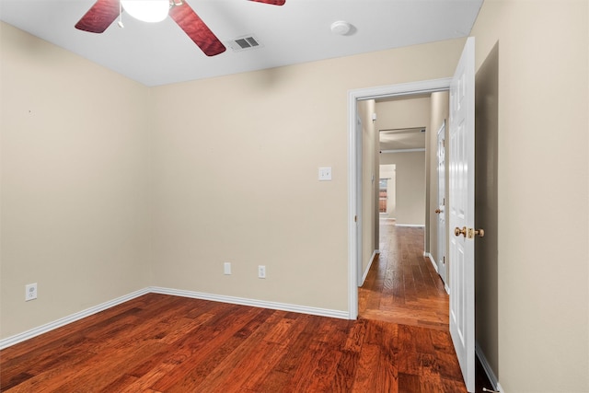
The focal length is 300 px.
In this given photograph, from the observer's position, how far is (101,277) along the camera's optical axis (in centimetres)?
293

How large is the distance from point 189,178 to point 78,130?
1.07 m

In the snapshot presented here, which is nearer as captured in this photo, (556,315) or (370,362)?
(556,315)

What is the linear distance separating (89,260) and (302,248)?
201 cm

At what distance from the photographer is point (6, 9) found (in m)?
2.02

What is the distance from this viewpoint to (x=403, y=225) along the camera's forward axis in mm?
9797

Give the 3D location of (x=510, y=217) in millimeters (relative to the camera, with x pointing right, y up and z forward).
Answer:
(1062, -104, 1473)

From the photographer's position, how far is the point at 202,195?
3.25 m

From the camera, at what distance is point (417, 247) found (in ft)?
20.2

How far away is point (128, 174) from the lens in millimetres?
3232

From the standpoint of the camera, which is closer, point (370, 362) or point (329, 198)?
point (370, 362)

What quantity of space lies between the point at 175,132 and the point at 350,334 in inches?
108

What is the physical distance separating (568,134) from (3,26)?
342 cm

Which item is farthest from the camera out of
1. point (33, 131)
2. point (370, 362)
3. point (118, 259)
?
point (118, 259)

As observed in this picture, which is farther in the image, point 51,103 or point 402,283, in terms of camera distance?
point 402,283

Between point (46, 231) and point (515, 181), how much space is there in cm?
329

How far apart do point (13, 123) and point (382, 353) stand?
3.21m

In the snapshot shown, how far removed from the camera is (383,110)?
5.48m

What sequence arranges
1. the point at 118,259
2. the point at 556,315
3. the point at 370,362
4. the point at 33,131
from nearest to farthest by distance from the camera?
1. the point at 556,315
2. the point at 370,362
3. the point at 33,131
4. the point at 118,259

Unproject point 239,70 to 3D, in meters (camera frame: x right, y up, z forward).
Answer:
(-0.55, 1.27, 3.01)

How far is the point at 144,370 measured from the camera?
6.33 feet

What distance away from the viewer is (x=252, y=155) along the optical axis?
3.04 metres

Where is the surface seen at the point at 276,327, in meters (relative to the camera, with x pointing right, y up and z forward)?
(-0.15, -1.12, 2.55)
